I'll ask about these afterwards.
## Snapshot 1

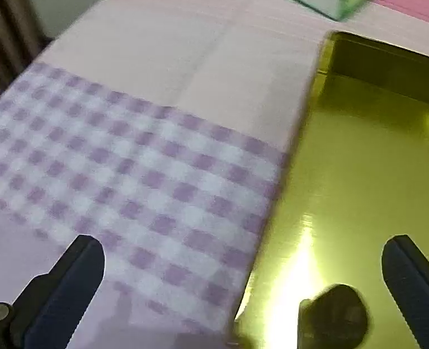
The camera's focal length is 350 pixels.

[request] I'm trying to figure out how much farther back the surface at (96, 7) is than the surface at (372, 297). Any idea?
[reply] 163 mm
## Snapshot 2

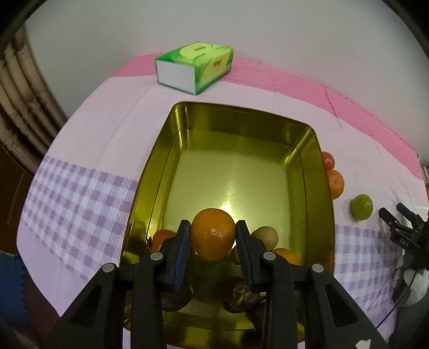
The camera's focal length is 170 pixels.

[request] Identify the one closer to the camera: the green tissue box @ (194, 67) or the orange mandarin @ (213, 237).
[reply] The orange mandarin
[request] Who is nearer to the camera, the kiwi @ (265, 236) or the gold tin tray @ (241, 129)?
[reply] The kiwi
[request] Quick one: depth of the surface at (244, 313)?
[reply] 122 mm
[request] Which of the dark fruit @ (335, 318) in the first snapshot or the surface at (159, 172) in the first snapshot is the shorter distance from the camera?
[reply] The dark fruit @ (335, 318) in the first snapshot
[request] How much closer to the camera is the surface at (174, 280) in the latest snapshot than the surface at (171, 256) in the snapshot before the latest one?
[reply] 145 mm
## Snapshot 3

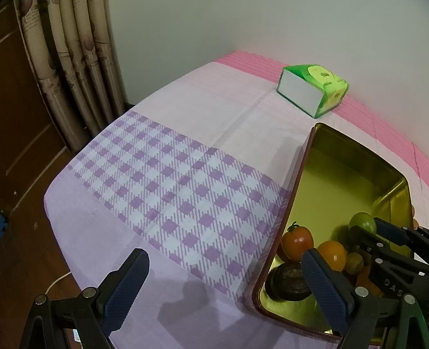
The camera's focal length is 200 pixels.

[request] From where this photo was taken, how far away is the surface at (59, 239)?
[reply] 173 mm
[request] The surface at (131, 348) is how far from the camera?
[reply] 116 mm
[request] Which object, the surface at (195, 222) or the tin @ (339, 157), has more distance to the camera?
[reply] The tin @ (339, 157)
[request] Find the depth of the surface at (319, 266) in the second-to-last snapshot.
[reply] 62 mm
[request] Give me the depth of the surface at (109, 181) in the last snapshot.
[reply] 220 mm
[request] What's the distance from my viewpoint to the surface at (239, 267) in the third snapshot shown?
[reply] 169 mm
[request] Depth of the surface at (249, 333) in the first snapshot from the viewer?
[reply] 184 mm
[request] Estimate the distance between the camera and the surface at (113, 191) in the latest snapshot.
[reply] 212 mm
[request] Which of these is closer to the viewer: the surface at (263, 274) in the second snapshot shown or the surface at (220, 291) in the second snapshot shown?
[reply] The surface at (263, 274) in the second snapshot shown
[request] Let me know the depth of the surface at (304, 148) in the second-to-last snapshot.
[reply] 192 mm
